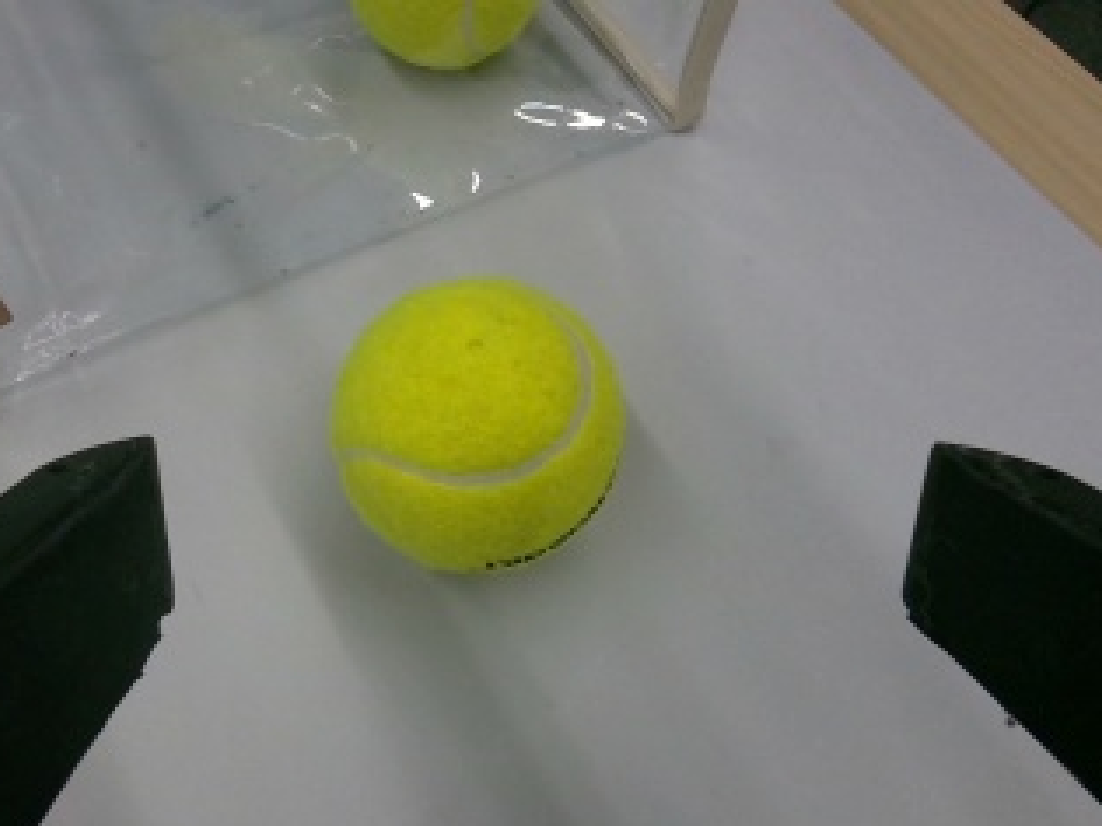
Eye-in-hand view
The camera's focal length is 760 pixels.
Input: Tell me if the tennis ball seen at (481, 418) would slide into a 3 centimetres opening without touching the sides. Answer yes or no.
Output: no
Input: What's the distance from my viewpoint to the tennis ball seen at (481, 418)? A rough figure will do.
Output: around 14 centimetres
